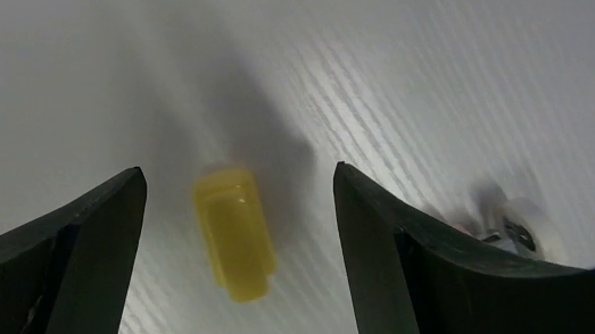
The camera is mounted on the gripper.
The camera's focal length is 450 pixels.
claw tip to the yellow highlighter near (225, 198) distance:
1.3 centimetres
